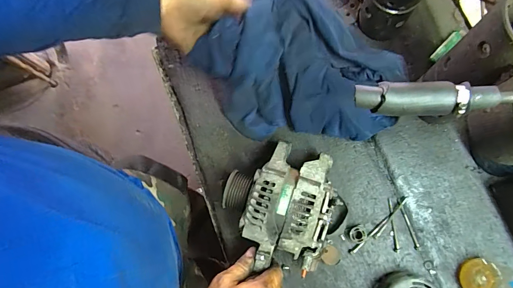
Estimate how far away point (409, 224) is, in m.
0.483
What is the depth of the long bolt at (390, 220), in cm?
48.7
